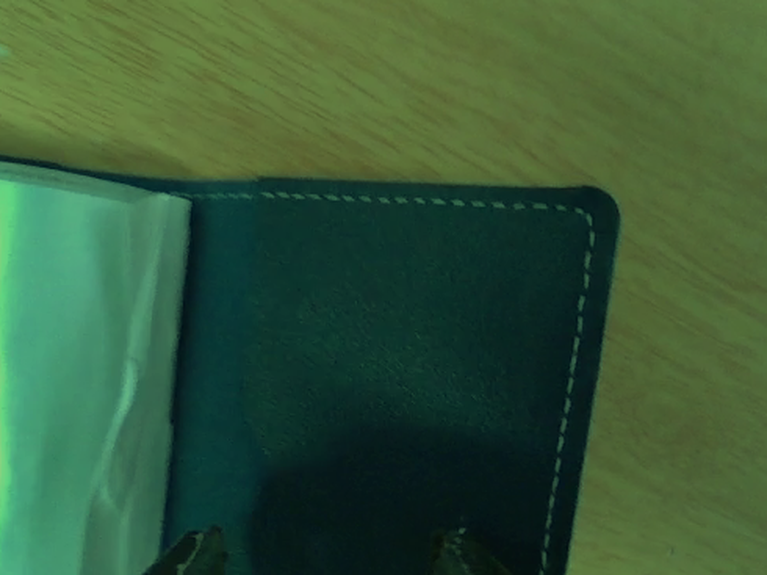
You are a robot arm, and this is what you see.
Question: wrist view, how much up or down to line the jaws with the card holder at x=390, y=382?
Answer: up: 1.2 cm

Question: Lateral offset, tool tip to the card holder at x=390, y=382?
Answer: right: 1.3 cm

